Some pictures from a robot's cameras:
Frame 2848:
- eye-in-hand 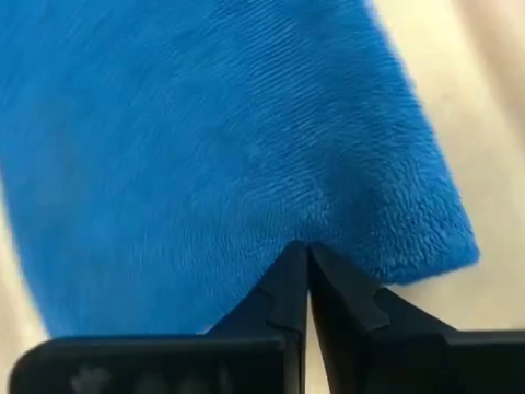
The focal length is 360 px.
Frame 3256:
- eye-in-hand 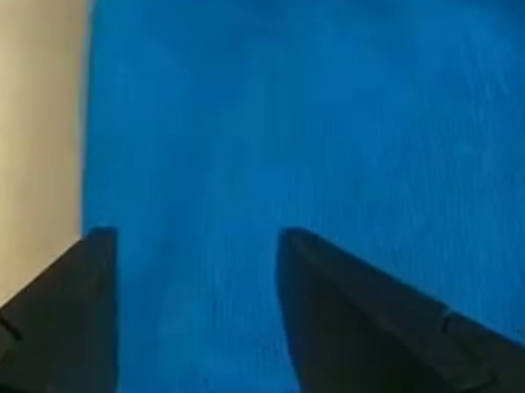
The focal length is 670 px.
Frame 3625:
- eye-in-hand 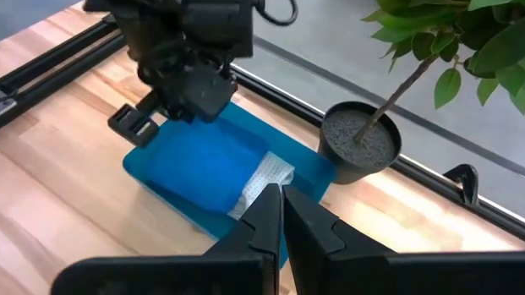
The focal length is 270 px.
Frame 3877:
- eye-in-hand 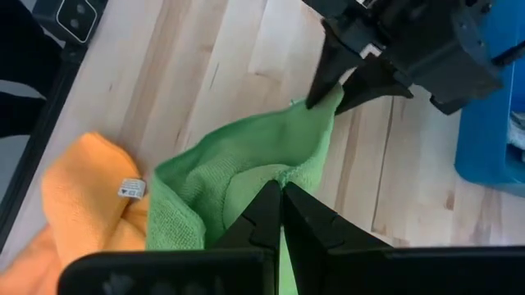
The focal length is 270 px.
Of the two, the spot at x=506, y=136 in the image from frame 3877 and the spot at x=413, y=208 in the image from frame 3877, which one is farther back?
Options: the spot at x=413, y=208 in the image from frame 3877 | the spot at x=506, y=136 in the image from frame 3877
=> the spot at x=413, y=208 in the image from frame 3877
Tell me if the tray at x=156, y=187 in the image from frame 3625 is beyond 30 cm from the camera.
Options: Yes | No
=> Yes
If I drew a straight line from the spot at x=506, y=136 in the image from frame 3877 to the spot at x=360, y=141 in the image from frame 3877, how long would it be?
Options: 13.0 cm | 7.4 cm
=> 13.0 cm
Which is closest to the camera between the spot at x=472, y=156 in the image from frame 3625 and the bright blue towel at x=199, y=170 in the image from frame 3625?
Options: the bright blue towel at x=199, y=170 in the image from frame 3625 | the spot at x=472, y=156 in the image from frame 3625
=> the bright blue towel at x=199, y=170 in the image from frame 3625
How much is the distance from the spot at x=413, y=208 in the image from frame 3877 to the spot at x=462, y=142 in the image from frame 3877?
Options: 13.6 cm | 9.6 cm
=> 9.6 cm
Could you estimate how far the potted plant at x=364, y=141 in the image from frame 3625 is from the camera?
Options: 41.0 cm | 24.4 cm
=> 41.0 cm
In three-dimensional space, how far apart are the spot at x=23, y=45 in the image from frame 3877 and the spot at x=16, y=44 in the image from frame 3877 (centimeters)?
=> 0.8 cm
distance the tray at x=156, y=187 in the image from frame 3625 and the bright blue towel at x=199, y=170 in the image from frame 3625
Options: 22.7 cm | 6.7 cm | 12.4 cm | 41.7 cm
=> 6.7 cm
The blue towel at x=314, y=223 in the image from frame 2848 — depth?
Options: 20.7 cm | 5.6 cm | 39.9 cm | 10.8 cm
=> 10.8 cm
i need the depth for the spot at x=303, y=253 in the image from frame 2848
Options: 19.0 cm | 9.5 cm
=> 9.5 cm
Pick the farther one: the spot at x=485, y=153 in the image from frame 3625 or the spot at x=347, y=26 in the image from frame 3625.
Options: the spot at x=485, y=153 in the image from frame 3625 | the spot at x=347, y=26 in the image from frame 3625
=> the spot at x=347, y=26 in the image from frame 3625
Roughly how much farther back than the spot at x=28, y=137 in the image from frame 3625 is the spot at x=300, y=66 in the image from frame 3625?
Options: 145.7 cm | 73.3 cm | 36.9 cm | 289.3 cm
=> 145.7 cm
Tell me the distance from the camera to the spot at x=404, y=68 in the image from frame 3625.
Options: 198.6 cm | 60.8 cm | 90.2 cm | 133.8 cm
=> 198.6 cm
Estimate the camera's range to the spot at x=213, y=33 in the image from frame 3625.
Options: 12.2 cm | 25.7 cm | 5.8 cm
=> 25.7 cm
